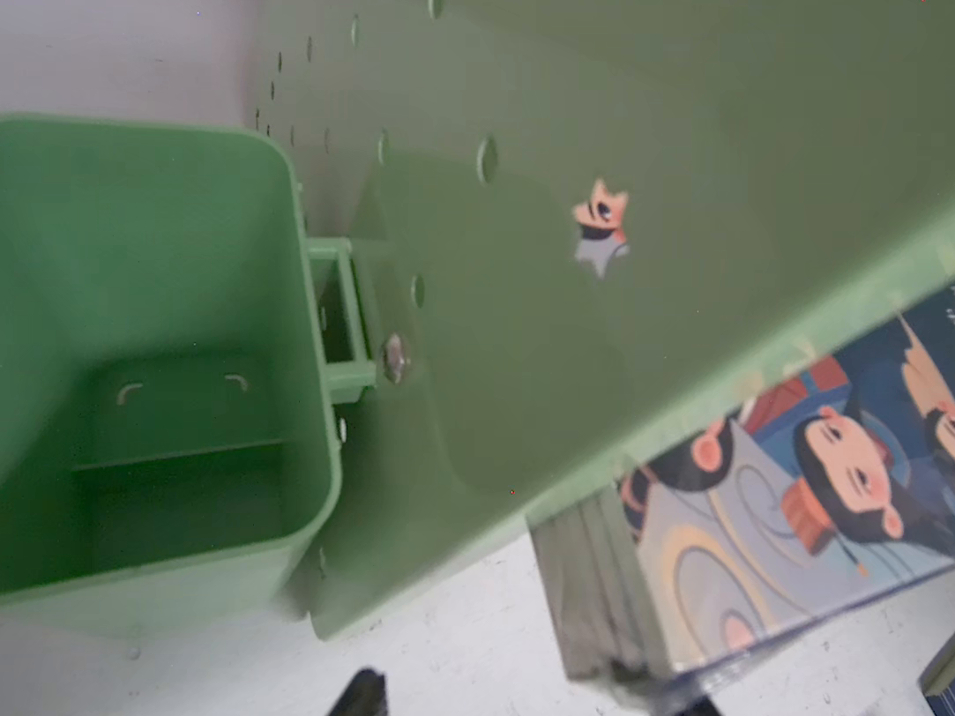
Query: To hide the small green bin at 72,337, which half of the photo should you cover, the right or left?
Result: left
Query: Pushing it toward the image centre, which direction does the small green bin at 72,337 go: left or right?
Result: right
